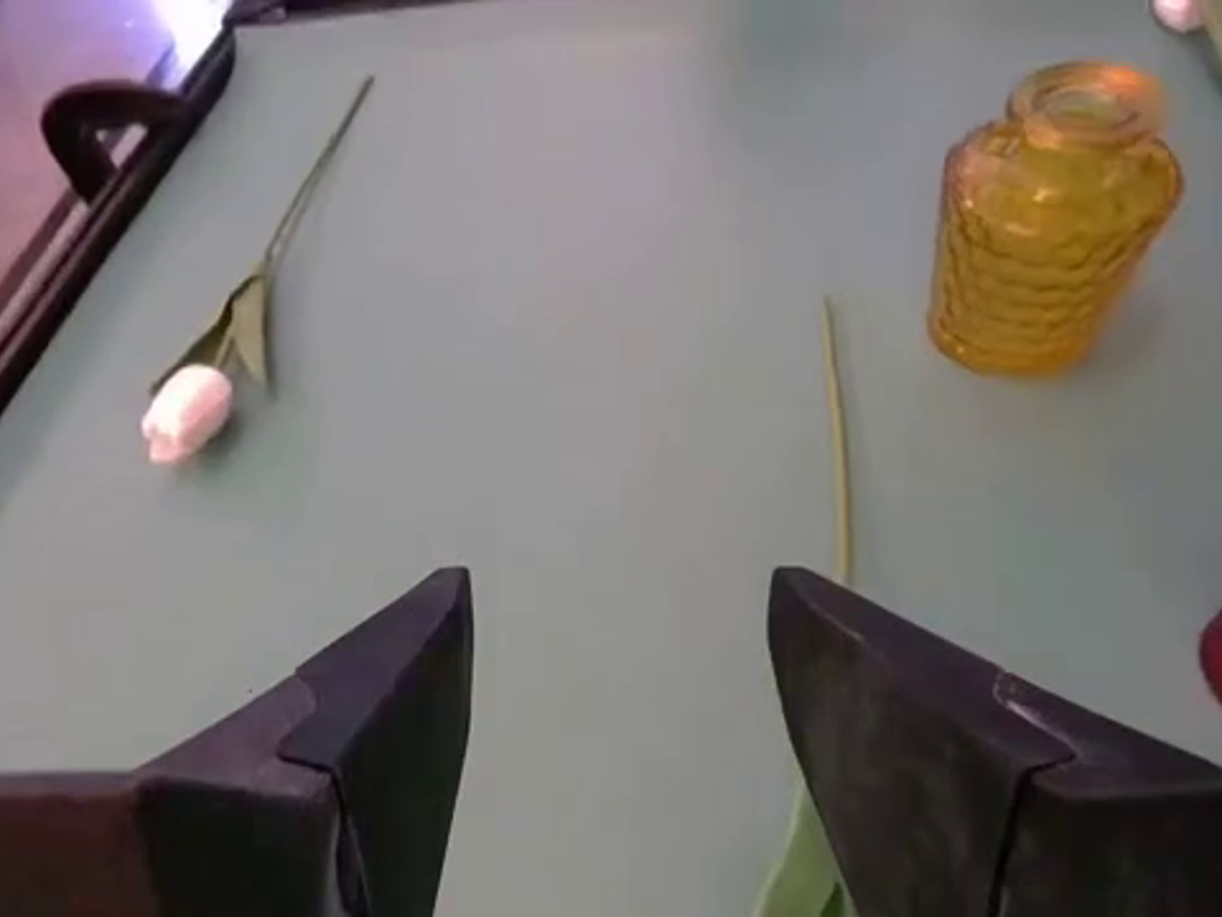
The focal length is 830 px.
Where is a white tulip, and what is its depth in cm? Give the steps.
Position in the image: (189, 411)
Opposite edges: (148, 449), (222, 375)
Size in pixels = √((222 - 148)² + (449 - 375)²) = 105 px
Real size ≈ 4.5 cm
Distance = focal length × real size / size in pixels = 830 × 4.5 / 105 = 35.6 cm
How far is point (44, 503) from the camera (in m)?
0.371
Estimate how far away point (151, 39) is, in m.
2.663
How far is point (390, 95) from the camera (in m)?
0.531
